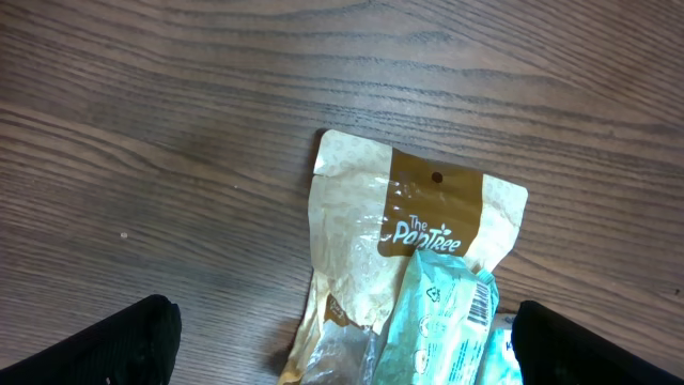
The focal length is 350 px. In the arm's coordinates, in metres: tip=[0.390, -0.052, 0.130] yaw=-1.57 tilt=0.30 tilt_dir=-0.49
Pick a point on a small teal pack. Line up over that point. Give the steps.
Small teal pack: at (447, 304)
Where the gripper would land: (314, 216)
Error right in the image ≈ 0.074 m
Error up in the image ≈ -0.049 m
Image right, in the arm's axes = (cos(yaw), sin(yaw)) = (cos(-1.57), sin(-1.57)) = (0.001, -1.000)
Image up, in the arm's axes = (-sin(yaw), cos(yaw)) = (1.000, 0.001)
Move = error right × image right + error up × image up = 0.074 × (0.001, -1.000) + (-0.049) × (1.000, 0.001) = (-0.049, -0.074) m
Goal = tip + move = (0.390, -0.052) + (-0.049, -0.074) = (0.341, -0.126) m
Length of the move = √((-0.049)² + (-0.074)²) = 0.089 m
Lined up already (within 0.02 m)? 0.089 ≥ 0.02, so no
